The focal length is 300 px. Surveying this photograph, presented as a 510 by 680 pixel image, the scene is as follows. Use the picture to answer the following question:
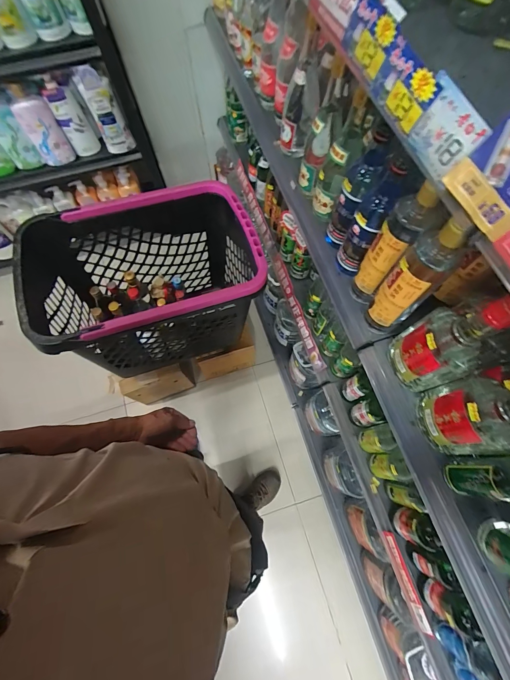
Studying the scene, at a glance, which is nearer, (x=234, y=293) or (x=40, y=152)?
(x=234, y=293)

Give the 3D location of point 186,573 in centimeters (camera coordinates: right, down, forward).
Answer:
(-7.0, 24.0, 30.8)

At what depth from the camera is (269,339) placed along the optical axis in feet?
4.379

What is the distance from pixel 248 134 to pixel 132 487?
1264mm

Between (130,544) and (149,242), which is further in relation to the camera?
(149,242)

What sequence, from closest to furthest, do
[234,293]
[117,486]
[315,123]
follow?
[117,486], [315,123], [234,293]

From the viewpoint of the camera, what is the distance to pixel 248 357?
1213 millimetres

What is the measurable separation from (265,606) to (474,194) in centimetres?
151.5

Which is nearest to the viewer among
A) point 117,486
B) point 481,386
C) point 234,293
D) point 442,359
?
point 117,486

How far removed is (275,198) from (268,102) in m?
0.255

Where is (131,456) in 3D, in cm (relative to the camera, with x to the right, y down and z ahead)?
(-15.5, 14.6, 37.6)

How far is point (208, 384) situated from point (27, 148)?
3.738 ft

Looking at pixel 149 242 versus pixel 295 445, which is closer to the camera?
pixel 149 242

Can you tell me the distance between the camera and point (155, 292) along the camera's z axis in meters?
1.016

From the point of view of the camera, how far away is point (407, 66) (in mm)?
295

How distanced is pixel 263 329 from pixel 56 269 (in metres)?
0.795

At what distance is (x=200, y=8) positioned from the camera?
93.2 centimetres

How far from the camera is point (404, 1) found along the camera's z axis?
0.346 meters

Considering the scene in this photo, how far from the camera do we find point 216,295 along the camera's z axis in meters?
0.692

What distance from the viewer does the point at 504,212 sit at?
24.3cm

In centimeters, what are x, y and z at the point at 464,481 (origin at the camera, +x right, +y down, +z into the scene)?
(30.7, 20.7, 44.0)

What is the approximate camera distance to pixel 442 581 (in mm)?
605

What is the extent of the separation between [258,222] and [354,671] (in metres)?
1.618
